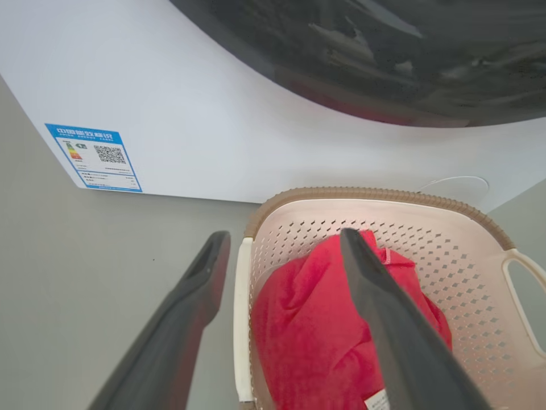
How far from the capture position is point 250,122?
252 millimetres

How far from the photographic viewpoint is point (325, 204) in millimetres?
279

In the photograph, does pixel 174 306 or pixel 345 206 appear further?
pixel 345 206

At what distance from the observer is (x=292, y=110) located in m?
0.24

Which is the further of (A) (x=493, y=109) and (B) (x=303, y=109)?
(B) (x=303, y=109)

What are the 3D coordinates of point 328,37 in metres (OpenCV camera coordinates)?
(0.033, -0.099, 0.157)

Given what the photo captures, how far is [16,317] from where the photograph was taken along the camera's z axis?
303mm

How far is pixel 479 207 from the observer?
1.283 ft

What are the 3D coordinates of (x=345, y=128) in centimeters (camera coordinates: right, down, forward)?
(6.8, -7.2, 25.4)

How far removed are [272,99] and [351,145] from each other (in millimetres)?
96

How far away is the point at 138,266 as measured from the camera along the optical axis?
1.130 ft

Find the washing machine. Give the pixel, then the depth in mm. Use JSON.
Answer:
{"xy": [210, 114], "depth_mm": 246}

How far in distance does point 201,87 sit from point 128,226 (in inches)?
9.09

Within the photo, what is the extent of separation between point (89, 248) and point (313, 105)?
318 mm

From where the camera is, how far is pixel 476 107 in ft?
0.60

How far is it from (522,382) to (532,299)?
228mm

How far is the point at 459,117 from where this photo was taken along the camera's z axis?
0.19 meters
